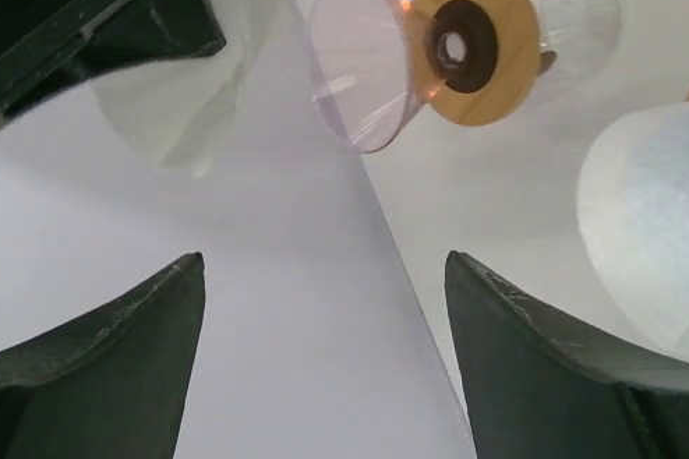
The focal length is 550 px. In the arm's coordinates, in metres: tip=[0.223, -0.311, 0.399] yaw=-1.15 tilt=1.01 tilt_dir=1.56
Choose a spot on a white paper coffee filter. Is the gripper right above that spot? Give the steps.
White paper coffee filter: pixel (677, 176)
Where the gripper would land: (632, 131)
Offset right in the picture ≈ 0.013 m
Offset up in the picture ≈ -0.023 m
Picture right, in the arm's axes = (cos(yaw), sin(yaw)) = (cos(-1.15), sin(-1.15)) = (0.408, -0.913)
Picture up, in the arm's axes = (-sin(yaw), cos(yaw)) = (0.913, 0.408)
Move = offset right × picture right + offset up × picture up = 0.013 × (0.408, -0.913) + (-0.023) × (0.913, 0.408) = (-0.016, -0.021) m
Target = tip + move = (0.223, -0.311) + (-0.016, -0.021) = (0.207, -0.332) m
Distance to move = √((-0.016)² + (-0.021)²) = 0.026 m
Lined up (within 0.02 m)? 0.026 ≥ 0.02, so no
